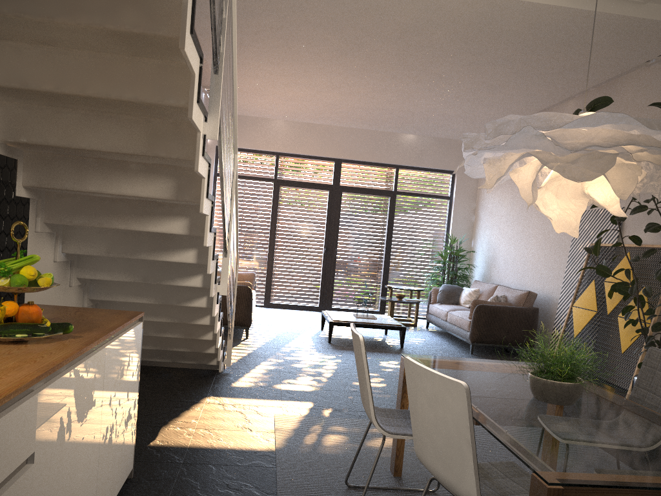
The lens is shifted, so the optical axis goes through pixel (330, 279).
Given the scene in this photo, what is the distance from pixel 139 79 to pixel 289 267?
28.4 ft

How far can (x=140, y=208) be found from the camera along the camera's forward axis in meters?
3.11

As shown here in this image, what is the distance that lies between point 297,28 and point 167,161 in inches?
143

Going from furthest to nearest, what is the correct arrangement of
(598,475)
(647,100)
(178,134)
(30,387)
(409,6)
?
(647,100) > (409,6) > (178,134) > (598,475) > (30,387)

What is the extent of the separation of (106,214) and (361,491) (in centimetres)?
204

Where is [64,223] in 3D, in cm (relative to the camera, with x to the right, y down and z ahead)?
(-143, -30, 307)

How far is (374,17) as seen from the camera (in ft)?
17.2

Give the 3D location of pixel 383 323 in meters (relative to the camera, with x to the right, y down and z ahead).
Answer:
(0.72, 0.59, 7.76)

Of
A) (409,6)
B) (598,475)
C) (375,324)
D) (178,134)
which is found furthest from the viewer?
(375,324)

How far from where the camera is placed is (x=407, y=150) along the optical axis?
35.4 feet

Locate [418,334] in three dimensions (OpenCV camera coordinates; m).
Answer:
(1.41, 0.87, 9.14)

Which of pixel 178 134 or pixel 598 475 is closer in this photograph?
pixel 598 475

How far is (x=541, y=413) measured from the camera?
7.67 ft

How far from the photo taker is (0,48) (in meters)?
2.16

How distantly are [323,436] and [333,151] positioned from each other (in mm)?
7556

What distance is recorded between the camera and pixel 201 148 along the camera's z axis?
2.55 metres

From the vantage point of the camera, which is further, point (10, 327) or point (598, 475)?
point (10, 327)

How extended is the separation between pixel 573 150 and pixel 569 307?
218 inches

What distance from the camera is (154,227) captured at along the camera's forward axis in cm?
313

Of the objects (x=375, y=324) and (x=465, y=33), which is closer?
(x=465, y=33)

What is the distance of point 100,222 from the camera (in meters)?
3.09

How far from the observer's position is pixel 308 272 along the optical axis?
430 inches

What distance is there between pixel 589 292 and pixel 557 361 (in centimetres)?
453
